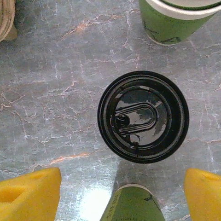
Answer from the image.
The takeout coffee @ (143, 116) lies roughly 107 millimeters from the fingertips.
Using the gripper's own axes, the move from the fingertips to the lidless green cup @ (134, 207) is 11 millimeters to the right, 82 millimeters down and 40 millimeters forward.
